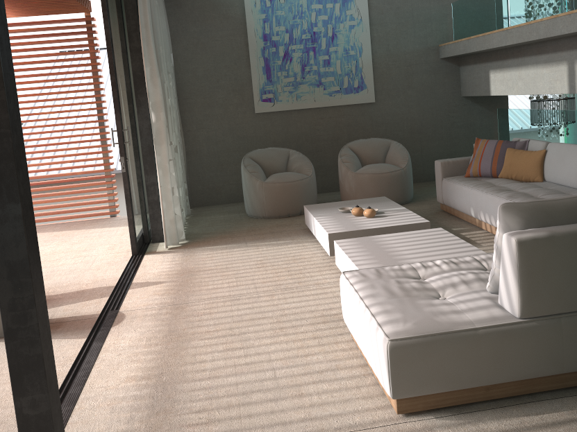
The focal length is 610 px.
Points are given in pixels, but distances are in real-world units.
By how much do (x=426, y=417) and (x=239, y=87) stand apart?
21.0 ft

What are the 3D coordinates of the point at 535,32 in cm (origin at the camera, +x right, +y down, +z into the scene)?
(250, -185, 602)

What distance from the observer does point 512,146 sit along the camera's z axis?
6.24m

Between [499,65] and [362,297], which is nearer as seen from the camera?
[362,297]

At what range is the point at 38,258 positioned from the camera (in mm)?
2277

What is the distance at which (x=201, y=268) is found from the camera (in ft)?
17.9

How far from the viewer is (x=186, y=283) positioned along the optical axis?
5052mm

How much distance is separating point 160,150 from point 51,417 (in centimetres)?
413

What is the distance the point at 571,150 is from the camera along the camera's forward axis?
5.47m

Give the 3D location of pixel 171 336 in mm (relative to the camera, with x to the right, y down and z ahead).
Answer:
(-731, 753, 3941)

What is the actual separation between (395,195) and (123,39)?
3.55 m

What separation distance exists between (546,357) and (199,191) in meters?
6.41

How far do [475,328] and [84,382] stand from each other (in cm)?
208

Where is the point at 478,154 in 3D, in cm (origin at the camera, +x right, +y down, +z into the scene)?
(200, -64, 639)

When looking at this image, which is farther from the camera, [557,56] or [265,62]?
[265,62]

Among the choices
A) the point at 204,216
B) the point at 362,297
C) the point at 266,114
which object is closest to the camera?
the point at 362,297

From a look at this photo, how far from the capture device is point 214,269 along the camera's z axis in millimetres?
5383

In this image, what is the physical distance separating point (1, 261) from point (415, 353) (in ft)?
5.45

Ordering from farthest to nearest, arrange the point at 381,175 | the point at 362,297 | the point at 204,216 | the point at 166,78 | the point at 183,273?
the point at 204,216 → the point at 381,175 → the point at 166,78 → the point at 183,273 → the point at 362,297

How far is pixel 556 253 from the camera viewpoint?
2.65 meters

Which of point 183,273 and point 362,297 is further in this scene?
point 183,273

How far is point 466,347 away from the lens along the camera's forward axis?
105 inches

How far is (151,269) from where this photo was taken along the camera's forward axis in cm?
558
